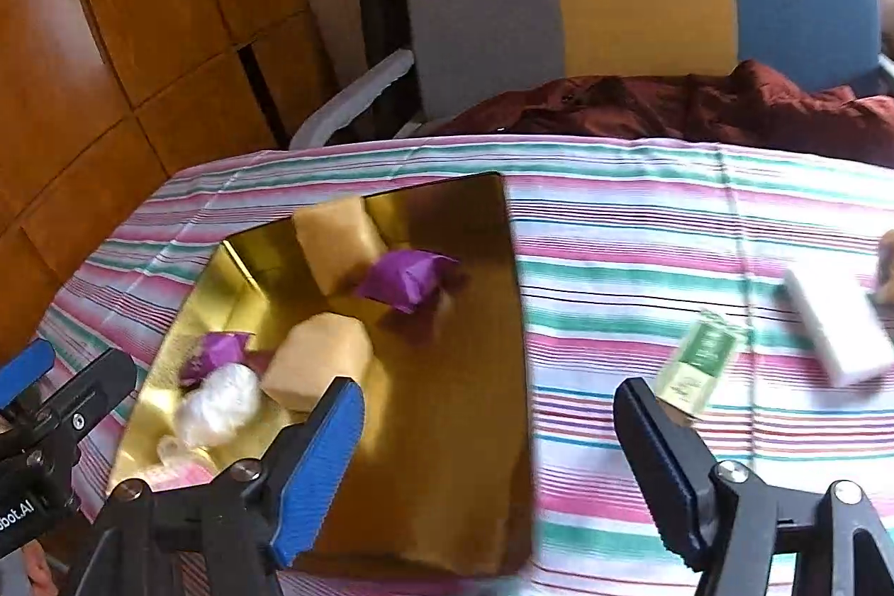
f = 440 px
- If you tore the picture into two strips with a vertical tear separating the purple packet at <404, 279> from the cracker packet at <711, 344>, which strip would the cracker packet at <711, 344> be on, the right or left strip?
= right
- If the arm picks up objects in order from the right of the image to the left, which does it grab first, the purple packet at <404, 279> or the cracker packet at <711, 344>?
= the cracker packet
